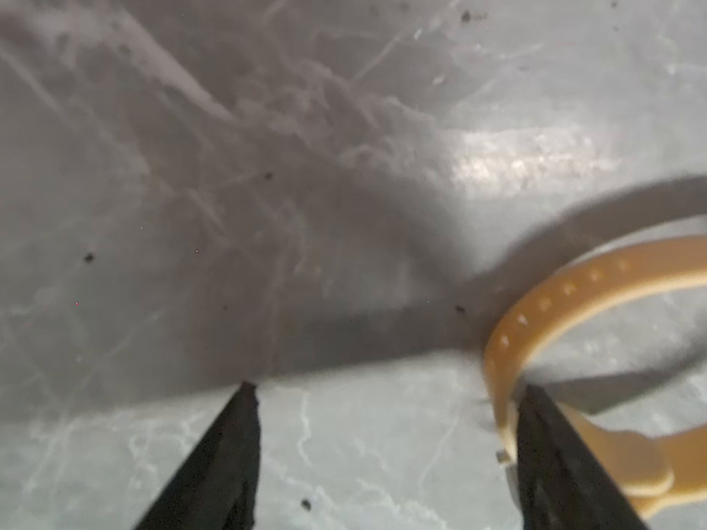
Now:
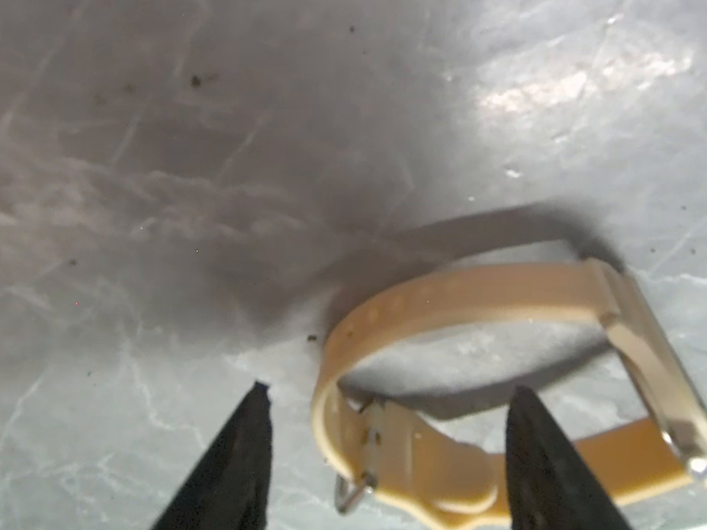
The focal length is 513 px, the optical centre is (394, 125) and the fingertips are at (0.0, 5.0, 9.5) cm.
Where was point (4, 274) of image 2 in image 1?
[191, 173]
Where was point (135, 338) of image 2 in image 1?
[290, 276]
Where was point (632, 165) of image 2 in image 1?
out of view
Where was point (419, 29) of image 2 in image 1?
[665, 20]
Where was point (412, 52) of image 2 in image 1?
[652, 39]
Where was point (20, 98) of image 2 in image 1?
out of view
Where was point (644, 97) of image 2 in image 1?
out of view
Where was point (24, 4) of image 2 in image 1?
out of view
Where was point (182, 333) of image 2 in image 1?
[339, 279]
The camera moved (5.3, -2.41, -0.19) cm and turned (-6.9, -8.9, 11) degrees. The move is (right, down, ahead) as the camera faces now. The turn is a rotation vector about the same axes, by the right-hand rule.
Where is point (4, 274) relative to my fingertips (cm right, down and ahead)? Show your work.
Match in image 1: (191, 173)
Lens distortion: small
Without the rotation = (191, 173) rotated by (6.9, 8.9, -11) degrees = (286, 139)
Shift in x = 286 - 4 = 282 px
Pixels from centre = 286 - 394 = -108 px
Depth = (focal length · move right - pixels from centre · move ahead) / shift = (513 · 5.3 - (-108) · (-0.19)) / 282 = (2718.9 - 20.52) / 282 = 2698.38 / 282 = 9.6 cm
Right of the camera ≈ -7.3 cm
Down from the camera ≈ 2.6 cm
From the fingertips = (right, down, depth) - fingertips = (-7.3, 2.6, 9.6) - (0.0, 5.0, 9.5) = (-7.3, -2.4, 0.1) cm
If I closed now, would that point be between the fingertips? no
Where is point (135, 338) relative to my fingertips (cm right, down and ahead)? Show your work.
Match in image 1: (290, 276)
Lens distortion: small
Without the rotation = (290, 276) rotated by (6.9, 8.9, -11) degrees = (396, 218)
Shift in x = 396 - 135 = 261 px
Pixels from centre = 396 - 394 = 2 px
Depth = (focal length · move right - pixels from centre · move ahead) / shift = (513 · 5.3 - 2 · (-0.19)) / 261 = (2718.9 - (-0.38)) / 261 = 2719.28 / 261 = 10.4 cm
Right of the camera ≈ -5.2 cm
Down from the camera ≈ 4.1 cm
From the fingertips = (right, down, depth) - fingertips = (-5.2, 4.1, 10.4) - (0.0, 5.0, 9.5) = (-5.2, -0.9, 0.9) cm
If I closed now, would that point be between the fingertips? no
